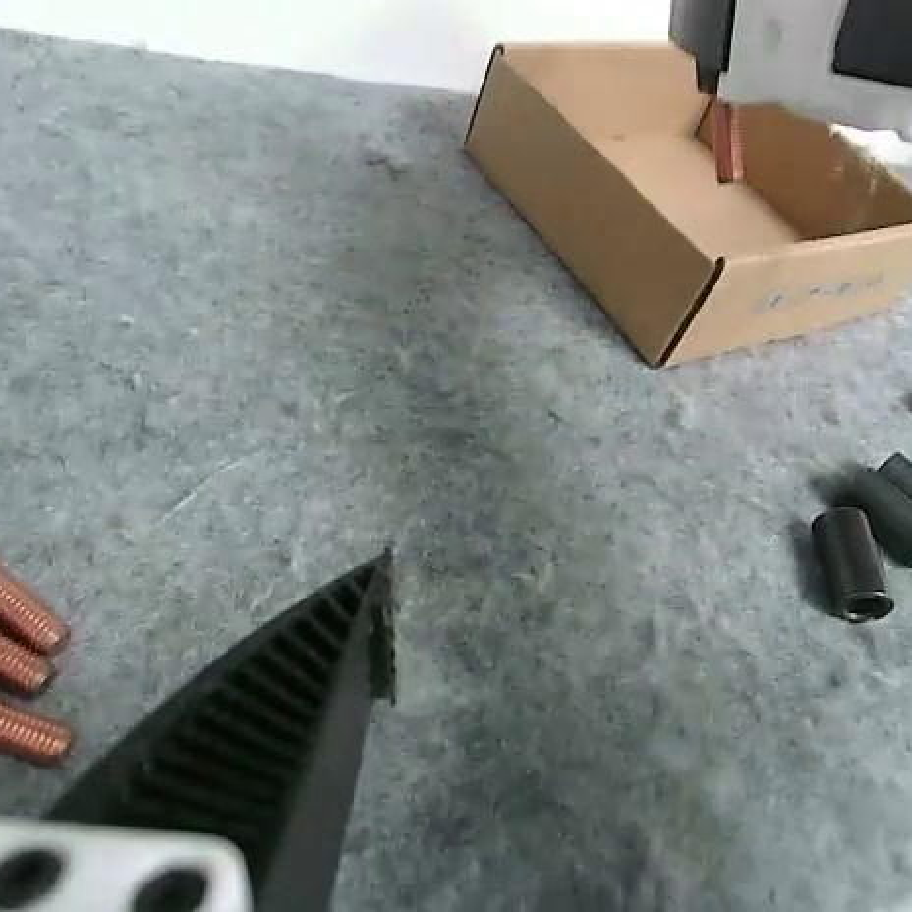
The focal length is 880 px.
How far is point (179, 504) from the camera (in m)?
0.25
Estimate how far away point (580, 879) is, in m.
0.21
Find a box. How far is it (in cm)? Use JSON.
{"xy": [684, 264], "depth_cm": 32.2}
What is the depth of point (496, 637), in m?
0.25
